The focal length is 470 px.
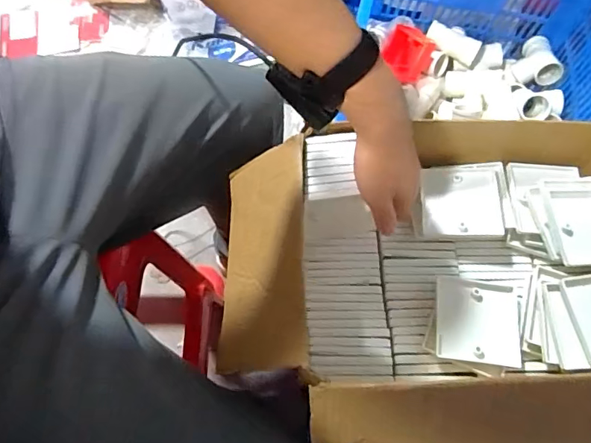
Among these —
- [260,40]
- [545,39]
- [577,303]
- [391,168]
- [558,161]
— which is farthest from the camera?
[545,39]

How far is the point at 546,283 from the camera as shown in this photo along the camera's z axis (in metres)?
0.472

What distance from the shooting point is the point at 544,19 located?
96.1 cm

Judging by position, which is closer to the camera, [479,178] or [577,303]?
[577,303]

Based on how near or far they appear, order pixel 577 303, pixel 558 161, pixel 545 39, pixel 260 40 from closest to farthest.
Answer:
pixel 260 40
pixel 577 303
pixel 558 161
pixel 545 39

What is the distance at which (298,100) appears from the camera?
0.415 meters

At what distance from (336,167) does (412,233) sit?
0.126 m

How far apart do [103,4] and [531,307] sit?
1306 millimetres

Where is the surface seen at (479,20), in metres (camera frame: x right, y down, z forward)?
(0.396, -0.433, 1.003)

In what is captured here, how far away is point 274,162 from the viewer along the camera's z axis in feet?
1.588

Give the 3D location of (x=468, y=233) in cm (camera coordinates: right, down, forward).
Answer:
(18.6, 1.3, 50.1)

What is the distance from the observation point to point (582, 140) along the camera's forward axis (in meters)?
0.493

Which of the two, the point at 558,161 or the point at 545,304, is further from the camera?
the point at 558,161

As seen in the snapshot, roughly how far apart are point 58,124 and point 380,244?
1.122ft

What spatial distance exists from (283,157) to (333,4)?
18.1 cm

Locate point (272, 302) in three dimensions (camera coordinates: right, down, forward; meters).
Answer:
(-0.020, 0.073, 0.431)

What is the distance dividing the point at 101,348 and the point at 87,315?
0.102 feet

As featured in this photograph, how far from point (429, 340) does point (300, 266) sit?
16.4cm

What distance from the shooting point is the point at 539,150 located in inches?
20.29

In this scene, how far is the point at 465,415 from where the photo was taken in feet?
1.274

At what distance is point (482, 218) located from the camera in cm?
50.6

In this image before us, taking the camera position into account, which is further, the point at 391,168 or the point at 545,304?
the point at 545,304

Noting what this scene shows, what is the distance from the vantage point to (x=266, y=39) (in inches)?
13.25
